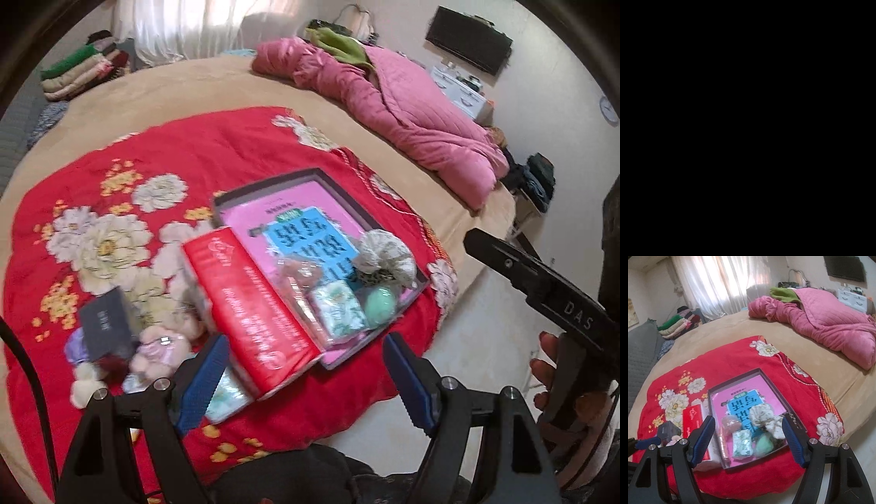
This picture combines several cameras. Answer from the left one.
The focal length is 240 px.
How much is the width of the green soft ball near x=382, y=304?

Somewhere near 47 mm.

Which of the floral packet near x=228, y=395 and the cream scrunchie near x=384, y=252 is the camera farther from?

Farther: the cream scrunchie

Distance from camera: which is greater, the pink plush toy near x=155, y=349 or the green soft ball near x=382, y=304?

Farther: the green soft ball

